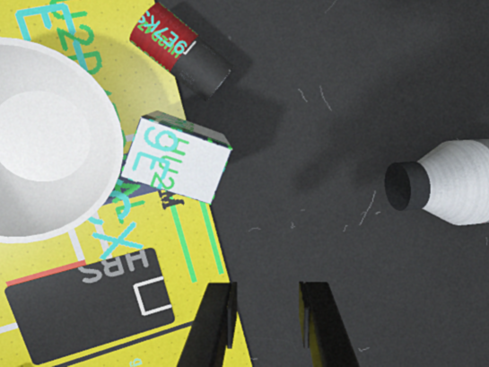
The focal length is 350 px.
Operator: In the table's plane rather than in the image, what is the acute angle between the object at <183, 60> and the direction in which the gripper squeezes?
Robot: approximately 39 degrees
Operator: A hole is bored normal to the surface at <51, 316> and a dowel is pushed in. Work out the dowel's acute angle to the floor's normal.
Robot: approximately 0 degrees
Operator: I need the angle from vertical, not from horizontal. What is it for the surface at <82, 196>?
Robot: approximately 32 degrees
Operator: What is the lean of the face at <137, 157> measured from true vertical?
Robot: approximately 90 degrees
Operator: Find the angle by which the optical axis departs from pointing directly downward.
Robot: approximately 16 degrees
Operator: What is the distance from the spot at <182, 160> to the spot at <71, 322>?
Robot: approximately 14 cm
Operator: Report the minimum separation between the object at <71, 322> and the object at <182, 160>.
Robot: approximately 5 cm
